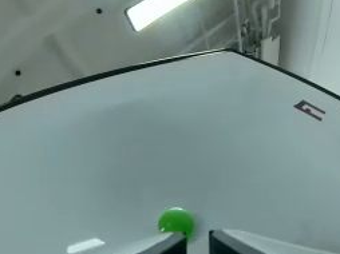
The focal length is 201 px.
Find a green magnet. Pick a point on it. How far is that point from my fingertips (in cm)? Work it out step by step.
Where the fingertips would meet: at (204, 219), depth ≈ 11.0 cm
Green magnet: at (174, 222), depth ≈ 16.7 cm
Ahead = object depth - fingertip depth = 16.7 - 11.0 = 5.7 cm
Right of the fingertips ≈ -2.2 cm
Down from the fingertips ≈ 3.1 cm
Total distance = √(ahead² + right² + down²) = √(5.7² + (-2.2)² + 3.1²) = 6.9 cm
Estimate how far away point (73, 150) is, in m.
0.227
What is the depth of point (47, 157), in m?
0.213
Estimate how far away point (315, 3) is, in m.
2.564
